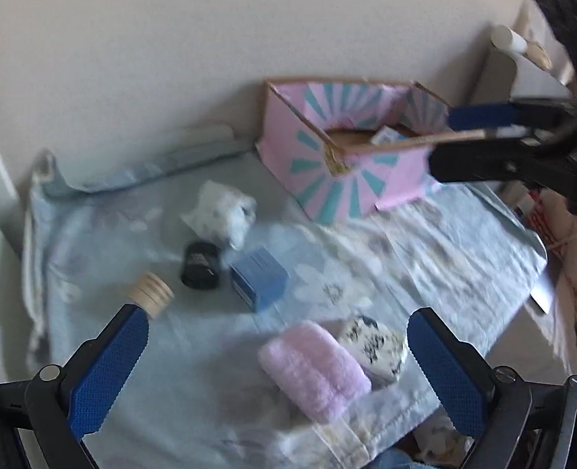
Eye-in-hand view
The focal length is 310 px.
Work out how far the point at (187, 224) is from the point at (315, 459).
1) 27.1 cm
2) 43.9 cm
1

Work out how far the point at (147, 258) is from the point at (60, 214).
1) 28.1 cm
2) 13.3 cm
2

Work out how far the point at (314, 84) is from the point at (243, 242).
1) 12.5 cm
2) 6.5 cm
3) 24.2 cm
3

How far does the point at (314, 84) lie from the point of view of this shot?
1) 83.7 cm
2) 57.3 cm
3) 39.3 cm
3

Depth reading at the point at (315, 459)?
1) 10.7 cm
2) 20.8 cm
2

